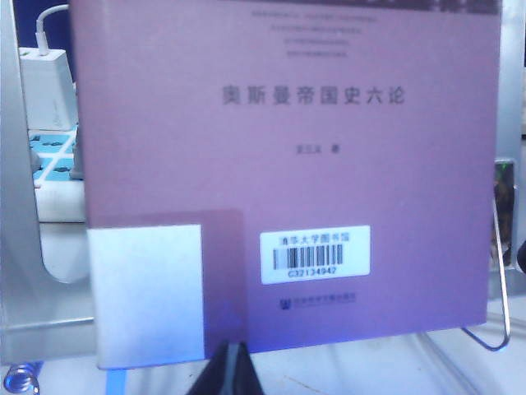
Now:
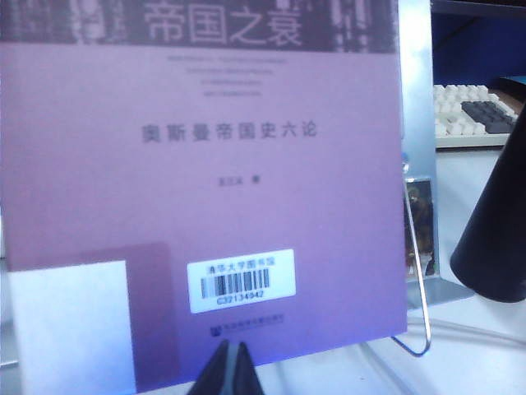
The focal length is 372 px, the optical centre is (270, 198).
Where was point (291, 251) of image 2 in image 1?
[367, 228]
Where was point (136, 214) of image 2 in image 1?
[213, 179]
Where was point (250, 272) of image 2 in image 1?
[323, 247]
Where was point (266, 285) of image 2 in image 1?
[339, 262]
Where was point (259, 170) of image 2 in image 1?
[339, 139]
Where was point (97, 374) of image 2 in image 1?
[168, 337]
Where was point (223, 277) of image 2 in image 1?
[295, 250]
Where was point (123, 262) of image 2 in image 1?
[198, 226]
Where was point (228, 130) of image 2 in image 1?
[310, 94]
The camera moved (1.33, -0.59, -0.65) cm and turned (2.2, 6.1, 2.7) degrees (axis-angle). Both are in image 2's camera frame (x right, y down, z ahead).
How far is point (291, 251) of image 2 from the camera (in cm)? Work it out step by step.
Same point in image 1: (367, 228)
Lens distortion: small
Without the rotation = (367, 228) rotated by (-2.2, -6.1, -2.7) degrees = (328, 238)
Shift in x = 328 - 291 = 37 px
Pixels from centre = 328 - 270 = 58 px
Depth = (focal length * move right - pixels from centre * move ahead) / shift = (372 * 1.33 - 58 * (-0.65)) / 37 = (494.76 - (-37.7)) / 37 = 532.46 / 37 = 14.4 cm
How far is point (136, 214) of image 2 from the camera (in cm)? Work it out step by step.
Same point in image 1: (213, 179)
Lens distortion: small
Without the rotation = (213, 179) rotated by (-2.2, -6.1, -2.7) degrees = (171, 197)
Shift in x = 171 - 136 = 35 px
Pixels from centre = 171 - 270 = -99 px
Depth = (focal length * move right - pixels from centre * move ahead) / shift = (372 * 1.33 - (-99) * (-0.65)) / 35 = (494.76 - 64.35) / 35 = 430.41 / 35 = 12.3 cm
